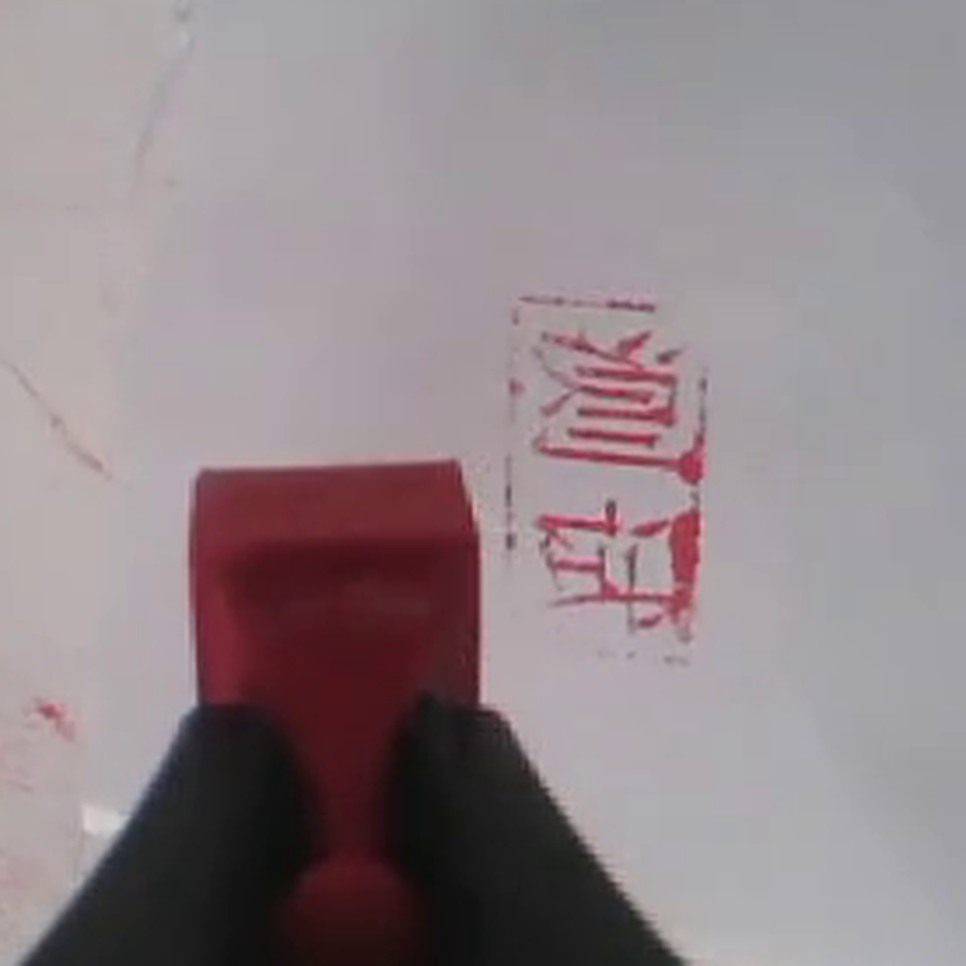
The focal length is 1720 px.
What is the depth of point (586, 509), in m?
0.175
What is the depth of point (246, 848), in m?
0.094
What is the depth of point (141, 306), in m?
0.177
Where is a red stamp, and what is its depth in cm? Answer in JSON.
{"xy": [607, 390], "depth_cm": 16.9}
